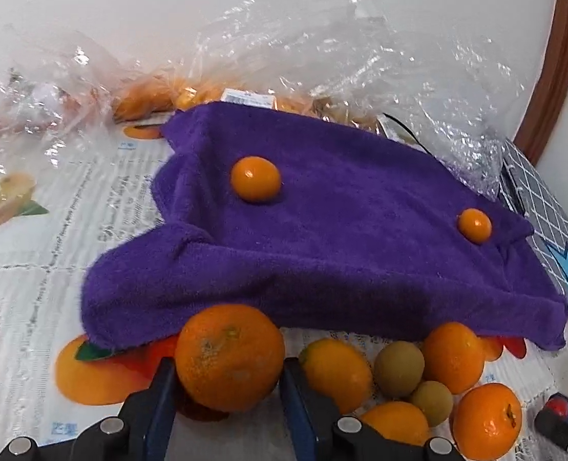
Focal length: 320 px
Between the spot at pixel [421, 186] and the spot at pixel [302, 170], the one more in the foreground is the spot at pixel [302, 170].
Going straight from the spot at pixel [183, 25] to the spot at pixel [421, 186] covers 14 in.
Between the spot at pixel [222, 309] and the spot at pixel [73, 240], the one more in the foreground is the spot at pixel [222, 309].
In this photo, of the spot at pixel [183, 25] and the spot at pixel [424, 328], the more distant one is the spot at pixel [183, 25].
In this image, the depth of the spot at pixel [67, 348] is roughly 4 in.
